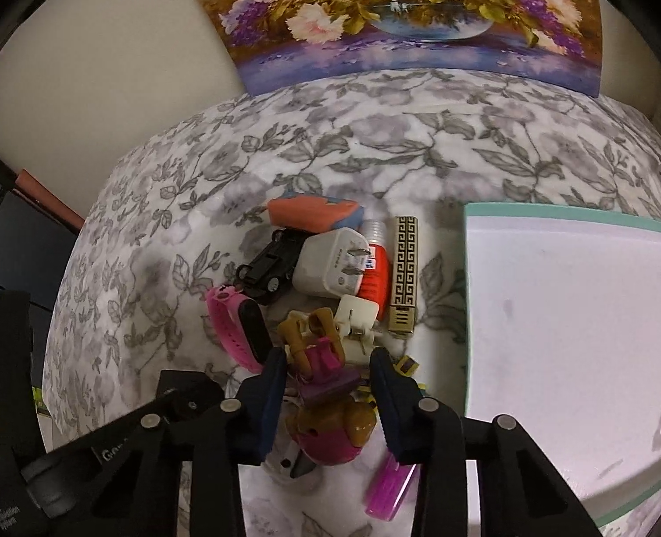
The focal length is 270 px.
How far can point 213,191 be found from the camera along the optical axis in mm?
294

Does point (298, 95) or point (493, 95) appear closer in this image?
point (493, 95)

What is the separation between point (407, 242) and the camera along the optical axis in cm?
17.2

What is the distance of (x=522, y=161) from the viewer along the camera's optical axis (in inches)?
7.46

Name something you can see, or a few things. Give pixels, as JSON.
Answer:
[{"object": "white tray", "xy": [567, 313]}]

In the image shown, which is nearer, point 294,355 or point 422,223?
point 294,355

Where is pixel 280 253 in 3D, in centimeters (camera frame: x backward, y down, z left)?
(-19.7, -1.1, 3.7)

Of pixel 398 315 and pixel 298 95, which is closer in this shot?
pixel 398 315

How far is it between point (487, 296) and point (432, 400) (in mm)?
112

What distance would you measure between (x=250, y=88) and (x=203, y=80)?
128 millimetres

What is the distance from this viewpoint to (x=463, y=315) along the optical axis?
160 millimetres

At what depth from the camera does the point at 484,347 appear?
0.477 ft

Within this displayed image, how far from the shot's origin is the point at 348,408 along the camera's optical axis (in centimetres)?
11.1

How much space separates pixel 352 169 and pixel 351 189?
2.5cm

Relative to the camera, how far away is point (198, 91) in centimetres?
41.0

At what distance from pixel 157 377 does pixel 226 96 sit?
489 mm

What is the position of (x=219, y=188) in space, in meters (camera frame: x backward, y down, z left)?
(-0.292, -0.097, 0.131)

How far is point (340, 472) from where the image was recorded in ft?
0.456
